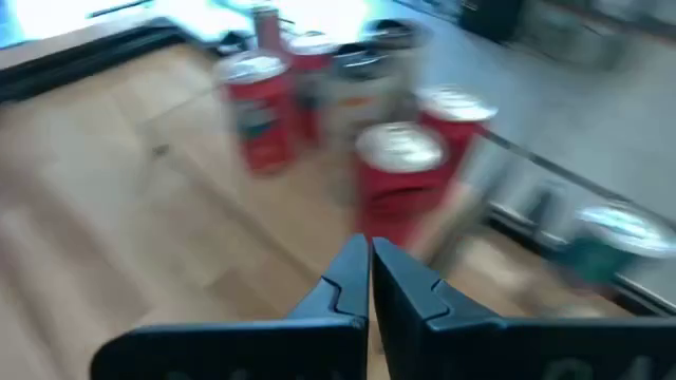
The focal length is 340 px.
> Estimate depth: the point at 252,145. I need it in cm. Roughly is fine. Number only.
36
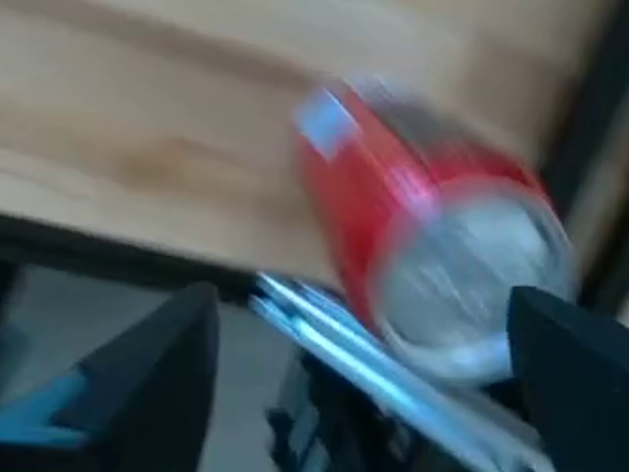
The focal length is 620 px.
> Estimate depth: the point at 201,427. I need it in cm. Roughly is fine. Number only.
9
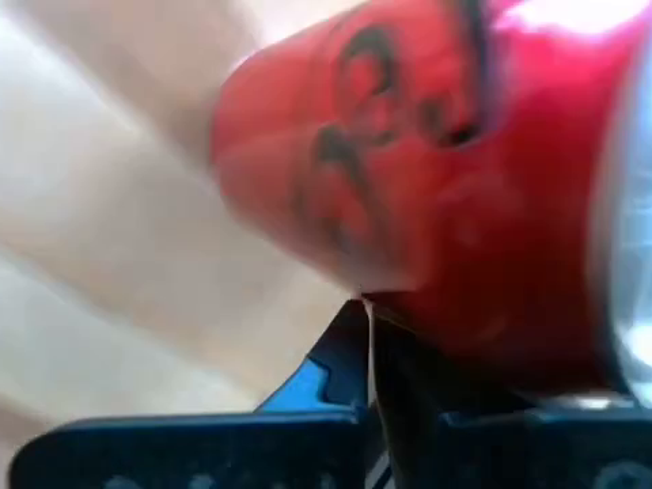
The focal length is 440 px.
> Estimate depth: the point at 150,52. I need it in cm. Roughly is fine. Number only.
12
